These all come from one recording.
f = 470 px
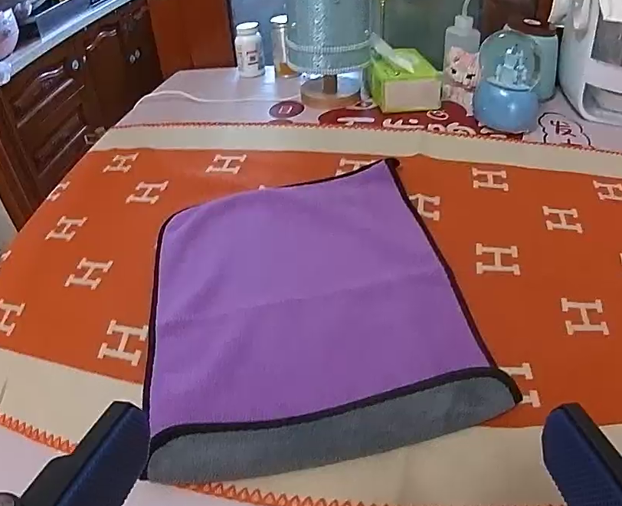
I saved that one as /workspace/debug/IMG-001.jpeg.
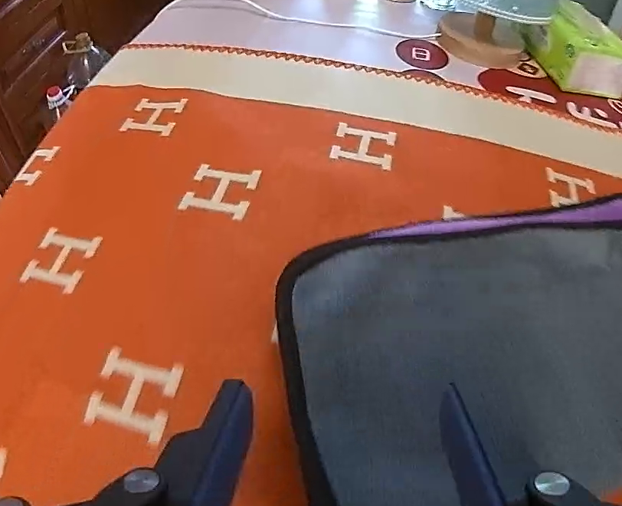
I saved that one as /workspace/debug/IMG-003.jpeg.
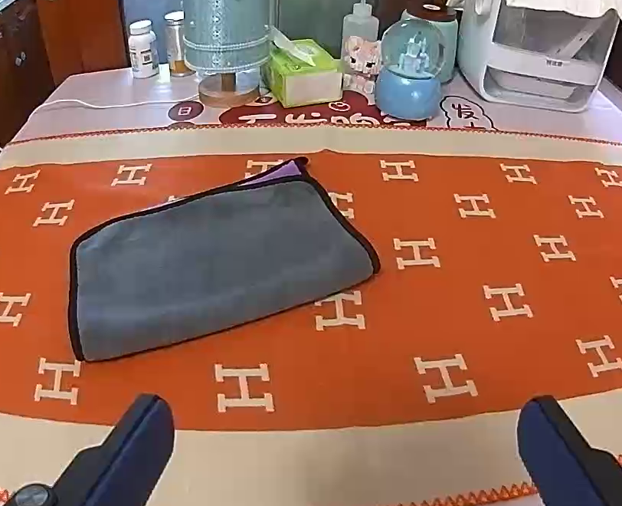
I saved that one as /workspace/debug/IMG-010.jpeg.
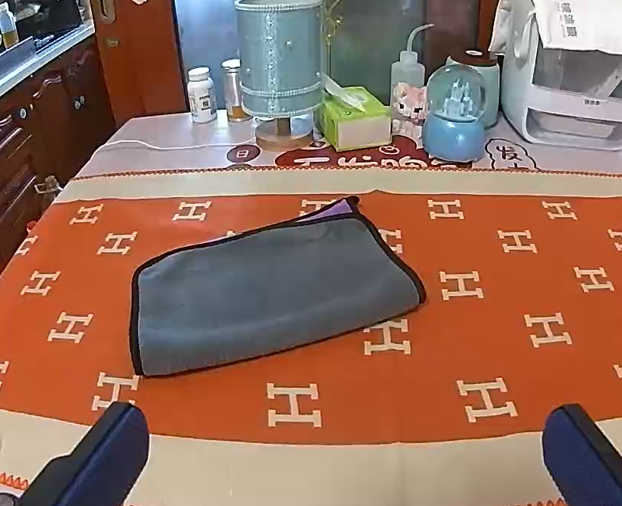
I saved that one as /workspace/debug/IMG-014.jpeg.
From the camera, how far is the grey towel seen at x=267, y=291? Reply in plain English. From the lens, the grey towel seen at x=267, y=291 is about 19.4 inches away.
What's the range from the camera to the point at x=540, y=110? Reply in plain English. Relative to the camera, the point at x=540, y=110 sits at a depth of 28.3 inches.
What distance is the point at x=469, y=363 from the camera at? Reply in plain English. From the viewpoint of this photo, the point at x=469, y=363 is 16.6 inches away.
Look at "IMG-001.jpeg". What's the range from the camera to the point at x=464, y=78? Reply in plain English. The camera is separated from the point at x=464, y=78 by 28.0 inches.
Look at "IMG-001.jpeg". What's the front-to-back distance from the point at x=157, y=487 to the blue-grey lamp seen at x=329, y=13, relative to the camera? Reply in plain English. Depth-wise, the blue-grey lamp seen at x=329, y=13 exceeds the point at x=157, y=487 by 11.9 inches.
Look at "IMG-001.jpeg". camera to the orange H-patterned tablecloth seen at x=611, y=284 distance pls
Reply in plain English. The orange H-patterned tablecloth seen at x=611, y=284 sits 16.6 inches from the camera.
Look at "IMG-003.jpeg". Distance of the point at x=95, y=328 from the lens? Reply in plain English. From where the picture was taken, the point at x=95, y=328 is about 9.9 inches away.
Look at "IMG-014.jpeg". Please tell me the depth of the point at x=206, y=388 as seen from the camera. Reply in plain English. Looking through the camera, the point at x=206, y=388 is about 16.4 inches away.
